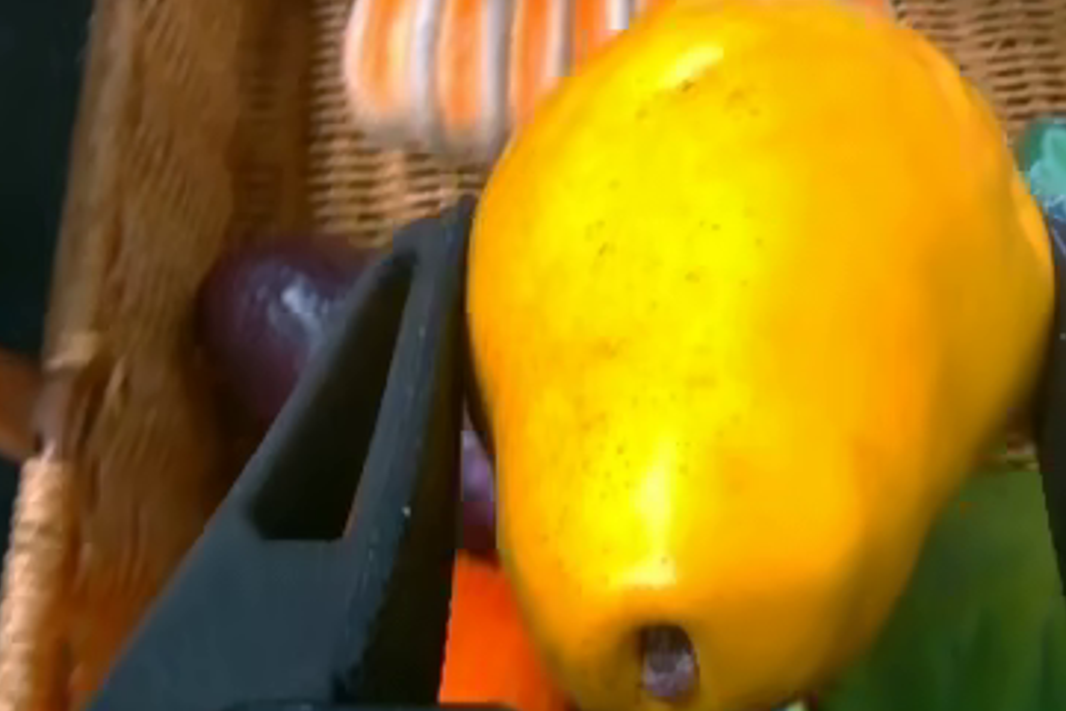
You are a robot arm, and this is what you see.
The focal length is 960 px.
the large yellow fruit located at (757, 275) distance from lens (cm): 8.6
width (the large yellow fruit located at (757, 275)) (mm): 58
